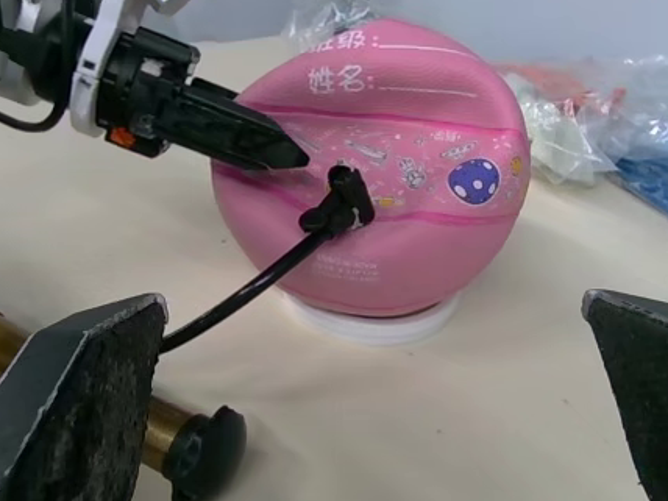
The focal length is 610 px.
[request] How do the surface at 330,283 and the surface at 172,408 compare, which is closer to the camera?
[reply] surface at 172,408
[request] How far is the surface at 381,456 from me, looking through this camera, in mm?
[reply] 270
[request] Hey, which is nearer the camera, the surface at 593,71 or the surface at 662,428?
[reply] surface at 662,428
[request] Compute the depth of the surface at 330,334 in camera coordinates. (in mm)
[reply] 342
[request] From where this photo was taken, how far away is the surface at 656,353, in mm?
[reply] 81
